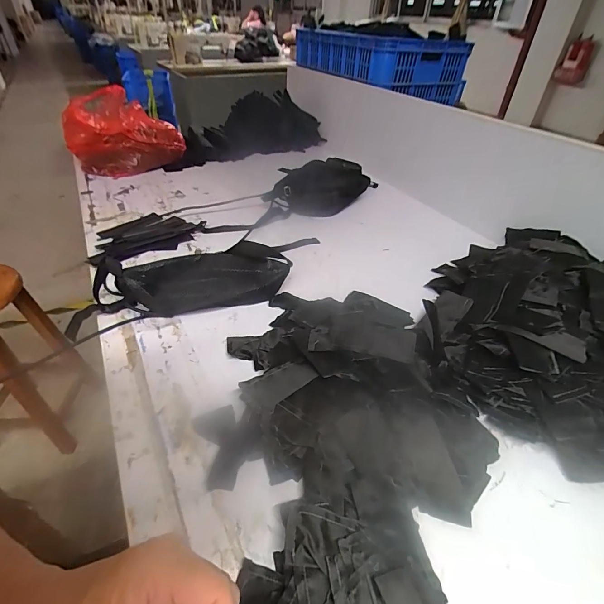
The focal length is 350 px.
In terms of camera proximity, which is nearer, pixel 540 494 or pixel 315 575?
pixel 315 575

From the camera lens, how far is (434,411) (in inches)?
16.20

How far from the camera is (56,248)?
2022mm

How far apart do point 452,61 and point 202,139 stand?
0.900 metres

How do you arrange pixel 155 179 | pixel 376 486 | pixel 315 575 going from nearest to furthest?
pixel 315 575 → pixel 376 486 → pixel 155 179

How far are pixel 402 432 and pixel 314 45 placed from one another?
1.525 m

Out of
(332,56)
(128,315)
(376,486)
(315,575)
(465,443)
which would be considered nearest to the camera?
(315,575)

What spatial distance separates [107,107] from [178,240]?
0.609 meters

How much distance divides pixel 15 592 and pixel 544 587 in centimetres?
42.7

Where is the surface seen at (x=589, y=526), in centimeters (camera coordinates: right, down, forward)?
(31.0, 24.2, 37.2)

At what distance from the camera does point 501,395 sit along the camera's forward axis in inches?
17.99

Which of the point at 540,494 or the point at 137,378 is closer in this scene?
the point at 540,494

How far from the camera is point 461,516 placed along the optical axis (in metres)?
0.370

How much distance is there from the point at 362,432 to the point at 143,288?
384 mm

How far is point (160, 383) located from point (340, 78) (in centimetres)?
123.2

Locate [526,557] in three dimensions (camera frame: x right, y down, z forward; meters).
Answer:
(0.226, 0.258, 0.349)

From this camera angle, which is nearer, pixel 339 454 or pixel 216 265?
pixel 339 454

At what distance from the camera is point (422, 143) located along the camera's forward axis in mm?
1147

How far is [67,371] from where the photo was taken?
4.210 feet

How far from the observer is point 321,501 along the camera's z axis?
13.97 inches

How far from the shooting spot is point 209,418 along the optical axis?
0.451 metres

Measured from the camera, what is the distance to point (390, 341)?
18.45 inches

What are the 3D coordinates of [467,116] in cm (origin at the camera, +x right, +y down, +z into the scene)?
(41.9, -47.1, 87.8)
